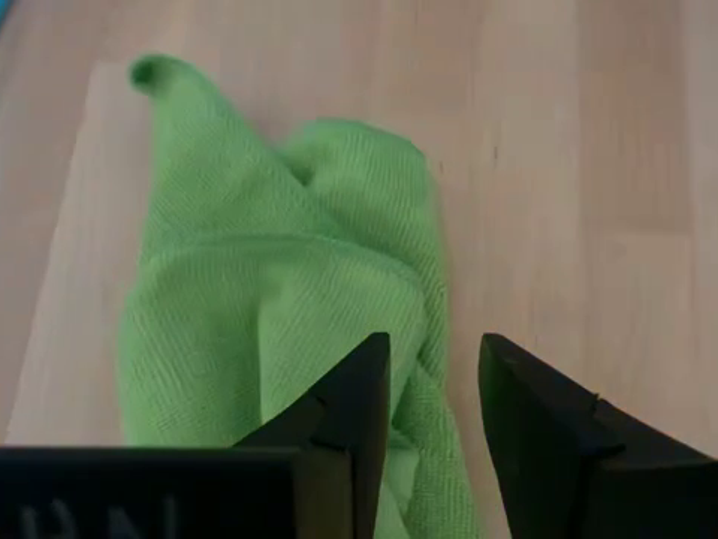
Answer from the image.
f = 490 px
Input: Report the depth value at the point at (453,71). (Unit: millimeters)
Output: 221mm
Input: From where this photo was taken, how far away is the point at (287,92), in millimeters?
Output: 230mm
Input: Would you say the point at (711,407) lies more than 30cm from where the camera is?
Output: no
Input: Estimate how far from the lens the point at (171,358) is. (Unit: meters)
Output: 0.157m
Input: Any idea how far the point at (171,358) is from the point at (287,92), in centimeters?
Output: 13.5cm
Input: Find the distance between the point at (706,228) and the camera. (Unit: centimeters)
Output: 18.8cm
